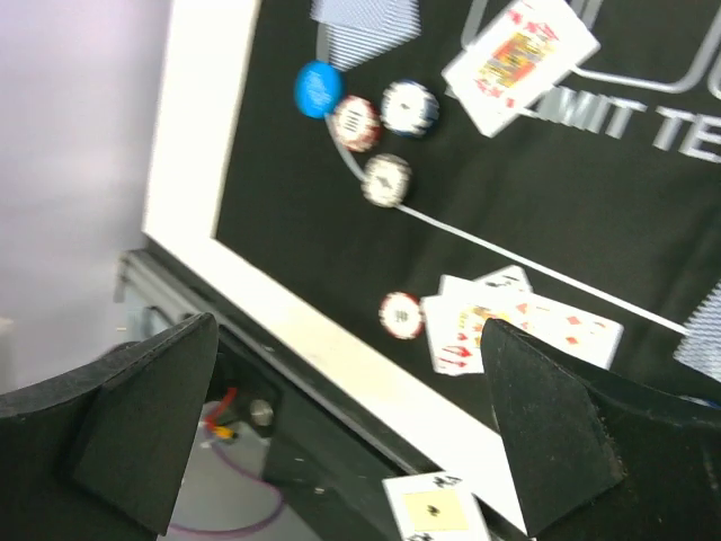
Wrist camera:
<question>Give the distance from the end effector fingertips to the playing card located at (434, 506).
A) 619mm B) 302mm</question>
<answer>B)</answer>
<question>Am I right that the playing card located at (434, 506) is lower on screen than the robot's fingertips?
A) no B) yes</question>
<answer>B)</answer>
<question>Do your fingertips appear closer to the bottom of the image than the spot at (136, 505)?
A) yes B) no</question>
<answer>B)</answer>
